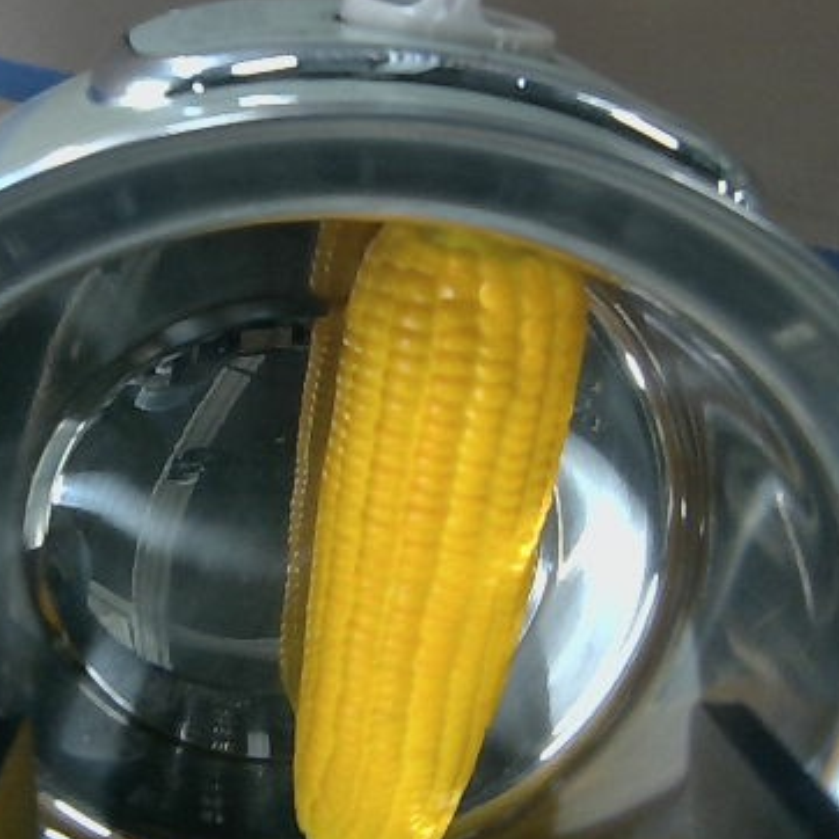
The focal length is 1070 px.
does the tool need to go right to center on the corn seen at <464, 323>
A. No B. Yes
B
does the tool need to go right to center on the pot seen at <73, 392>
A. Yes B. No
B
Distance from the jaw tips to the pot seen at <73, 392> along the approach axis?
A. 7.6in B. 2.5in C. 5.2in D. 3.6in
D
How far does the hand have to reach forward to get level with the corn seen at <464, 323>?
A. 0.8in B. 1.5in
B
